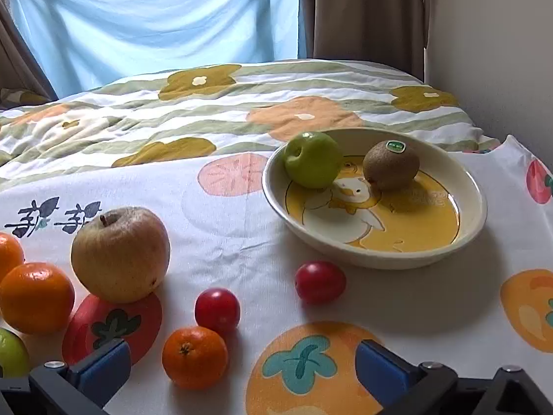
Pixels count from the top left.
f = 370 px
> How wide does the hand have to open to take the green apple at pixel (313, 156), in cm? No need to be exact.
About 5cm.
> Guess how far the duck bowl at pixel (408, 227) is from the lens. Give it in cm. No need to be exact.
It's 29cm away.
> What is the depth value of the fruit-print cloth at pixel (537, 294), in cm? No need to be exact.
It's 23cm away.
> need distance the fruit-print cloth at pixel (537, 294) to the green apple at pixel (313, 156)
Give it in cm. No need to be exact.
Around 23cm, point to point.
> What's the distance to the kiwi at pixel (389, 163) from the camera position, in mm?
About 305mm from the camera.
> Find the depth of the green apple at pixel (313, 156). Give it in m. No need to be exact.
It's 0.31m away.
